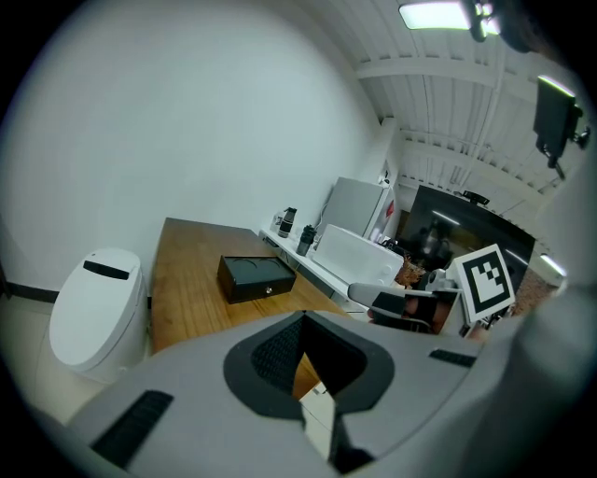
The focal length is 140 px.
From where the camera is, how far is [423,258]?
0.972 meters

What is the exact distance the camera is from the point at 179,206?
2.203ft

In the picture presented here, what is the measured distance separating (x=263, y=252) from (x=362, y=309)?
1.904 ft

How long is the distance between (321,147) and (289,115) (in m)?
0.419

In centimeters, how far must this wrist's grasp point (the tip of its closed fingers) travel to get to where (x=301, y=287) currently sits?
51.0

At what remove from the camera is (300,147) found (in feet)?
3.369

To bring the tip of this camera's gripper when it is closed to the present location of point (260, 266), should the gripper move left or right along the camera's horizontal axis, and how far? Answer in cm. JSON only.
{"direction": "left", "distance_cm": 14.9}

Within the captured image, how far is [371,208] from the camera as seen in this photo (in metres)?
1.125

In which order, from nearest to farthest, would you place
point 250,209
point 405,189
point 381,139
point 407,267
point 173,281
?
1. point 173,281
2. point 407,267
3. point 250,209
4. point 381,139
5. point 405,189

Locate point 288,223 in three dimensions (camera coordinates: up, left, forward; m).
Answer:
(0.139, 0.095, 1.091)

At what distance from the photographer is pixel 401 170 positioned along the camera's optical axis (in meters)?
2.839

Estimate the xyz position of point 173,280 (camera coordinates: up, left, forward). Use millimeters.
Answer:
(-113, 368, 319)

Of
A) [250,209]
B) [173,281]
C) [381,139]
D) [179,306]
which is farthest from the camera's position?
[381,139]

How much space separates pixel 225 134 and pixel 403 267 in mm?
1391

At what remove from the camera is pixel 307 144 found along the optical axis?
1045mm

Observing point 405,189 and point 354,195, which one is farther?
point 405,189

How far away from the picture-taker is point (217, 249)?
595mm

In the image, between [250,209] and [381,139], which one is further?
[381,139]

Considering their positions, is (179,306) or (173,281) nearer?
(179,306)

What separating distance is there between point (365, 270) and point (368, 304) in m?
0.562

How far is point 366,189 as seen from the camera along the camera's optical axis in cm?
115.8

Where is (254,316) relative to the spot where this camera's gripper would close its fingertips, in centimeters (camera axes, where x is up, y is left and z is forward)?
(-15.2, 13.5, 23.9)

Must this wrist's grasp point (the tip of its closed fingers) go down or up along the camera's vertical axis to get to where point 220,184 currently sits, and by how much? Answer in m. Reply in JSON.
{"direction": "up", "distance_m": 0.412}

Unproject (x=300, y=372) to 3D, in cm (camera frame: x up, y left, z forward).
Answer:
(-28.5, 0.0, 24.4)

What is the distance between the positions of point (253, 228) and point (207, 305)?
83.6 cm

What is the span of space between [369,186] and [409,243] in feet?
2.008

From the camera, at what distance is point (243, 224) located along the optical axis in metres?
1.021
